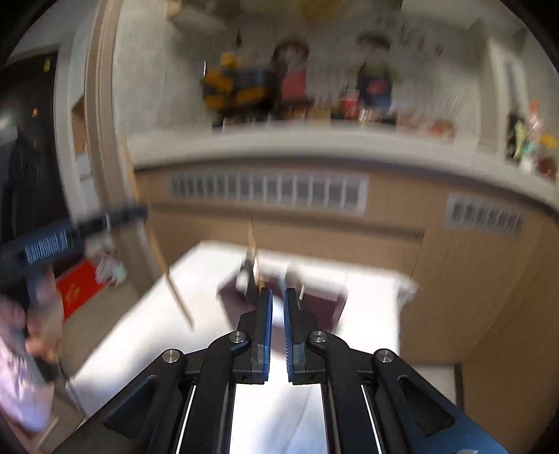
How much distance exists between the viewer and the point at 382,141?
0.37 metres

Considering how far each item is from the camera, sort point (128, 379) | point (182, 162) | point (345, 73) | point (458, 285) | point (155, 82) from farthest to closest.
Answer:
point (345, 73) → point (155, 82) → point (182, 162) → point (458, 285) → point (128, 379)

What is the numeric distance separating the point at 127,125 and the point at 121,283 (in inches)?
46.64

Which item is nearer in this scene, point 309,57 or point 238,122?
point 238,122

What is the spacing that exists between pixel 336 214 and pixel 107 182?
753 mm

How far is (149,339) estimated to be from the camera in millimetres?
333

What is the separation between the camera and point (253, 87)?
1.963ft

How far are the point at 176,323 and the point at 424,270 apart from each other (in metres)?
0.60

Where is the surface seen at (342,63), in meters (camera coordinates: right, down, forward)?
(0.285, -0.747, 0.752)

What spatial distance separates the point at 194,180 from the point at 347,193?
0.43 m

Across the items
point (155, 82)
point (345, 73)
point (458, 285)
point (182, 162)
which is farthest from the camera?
point (345, 73)

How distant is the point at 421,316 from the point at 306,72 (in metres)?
1.08

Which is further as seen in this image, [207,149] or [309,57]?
[309,57]

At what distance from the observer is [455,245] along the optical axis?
0.40 m

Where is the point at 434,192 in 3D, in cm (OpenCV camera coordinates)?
(33.8, -7.9, 38.1)

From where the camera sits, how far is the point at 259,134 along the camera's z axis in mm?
449

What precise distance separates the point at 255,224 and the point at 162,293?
306 millimetres

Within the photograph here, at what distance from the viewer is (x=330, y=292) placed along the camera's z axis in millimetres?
310

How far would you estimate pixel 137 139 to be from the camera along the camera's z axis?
66.0cm

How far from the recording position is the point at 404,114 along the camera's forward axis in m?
0.76

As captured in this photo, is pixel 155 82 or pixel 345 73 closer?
pixel 155 82

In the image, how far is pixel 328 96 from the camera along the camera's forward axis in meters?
0.85

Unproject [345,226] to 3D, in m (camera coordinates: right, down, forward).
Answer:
(0.156, -0.002, 0.502)
